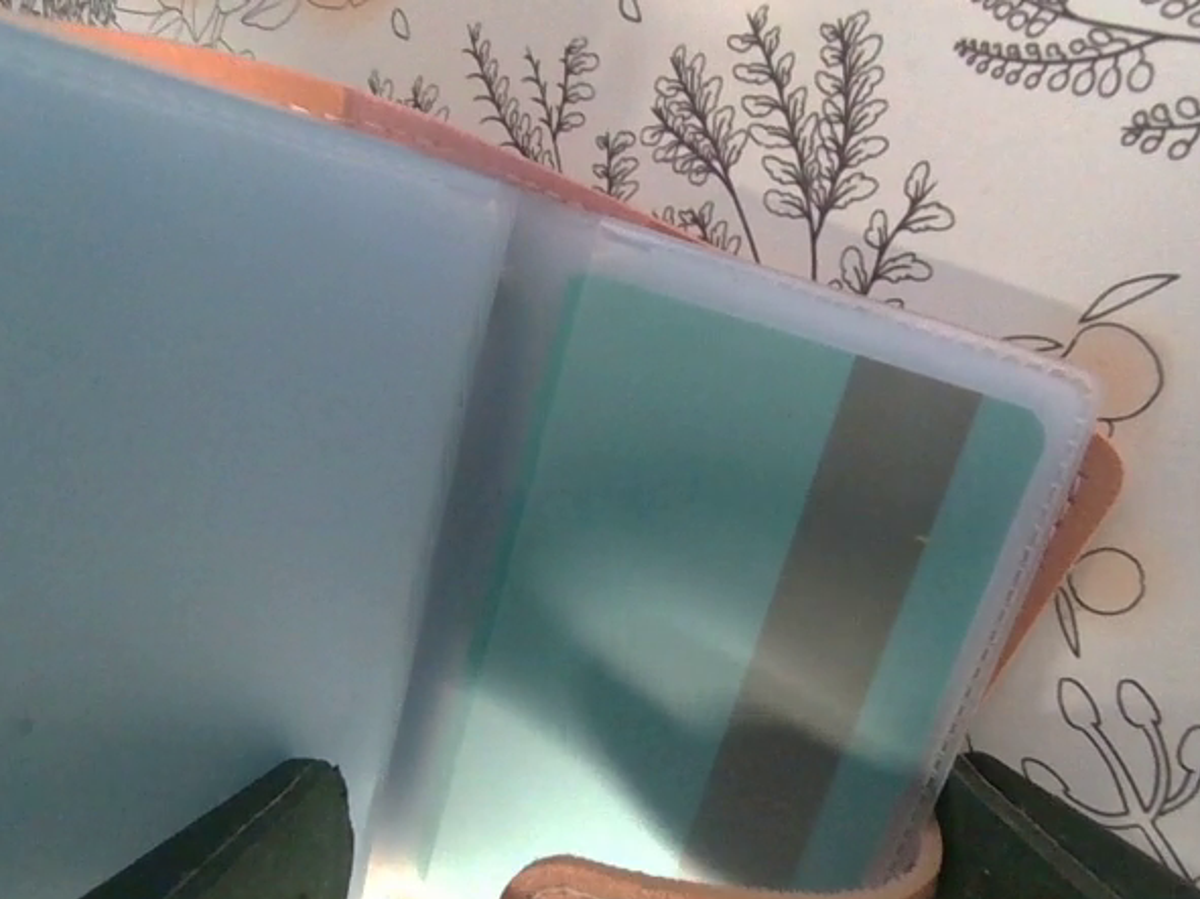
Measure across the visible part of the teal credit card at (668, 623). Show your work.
Real size ≈ 5.1 cm
Edges: (499, 578), (949, 700)
Apparent size = √((949 - 499)² + (700 - 578)²) = 466 px
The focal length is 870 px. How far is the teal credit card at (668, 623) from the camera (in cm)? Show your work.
Depth = focal length × real size / apparent size = 870 × 5.1 / 466 = 9.5 cm
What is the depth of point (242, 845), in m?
0.07
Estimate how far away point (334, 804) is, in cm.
9.3
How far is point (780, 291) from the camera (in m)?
0.09
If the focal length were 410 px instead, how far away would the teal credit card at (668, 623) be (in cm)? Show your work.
Depth = focal length × real size / apparent size = 410 × 5.1 / 466 = 4.5 cm
